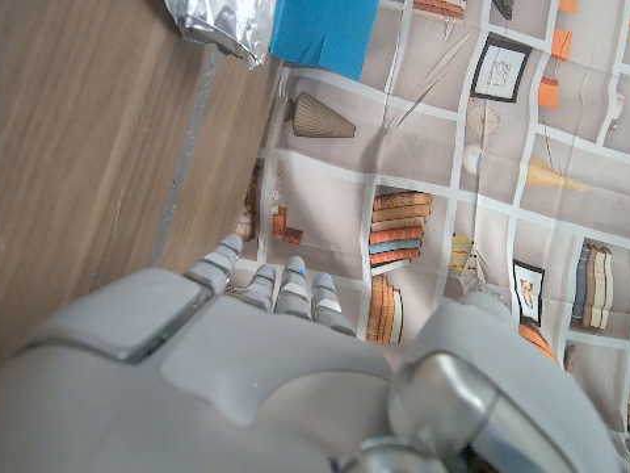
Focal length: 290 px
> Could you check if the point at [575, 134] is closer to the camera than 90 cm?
yes
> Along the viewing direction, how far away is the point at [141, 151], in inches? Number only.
8.1
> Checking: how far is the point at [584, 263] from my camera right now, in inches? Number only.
22.7
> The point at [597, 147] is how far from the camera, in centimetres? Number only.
57.9
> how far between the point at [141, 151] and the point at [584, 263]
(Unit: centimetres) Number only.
77.5
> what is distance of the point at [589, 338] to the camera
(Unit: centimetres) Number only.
56.8
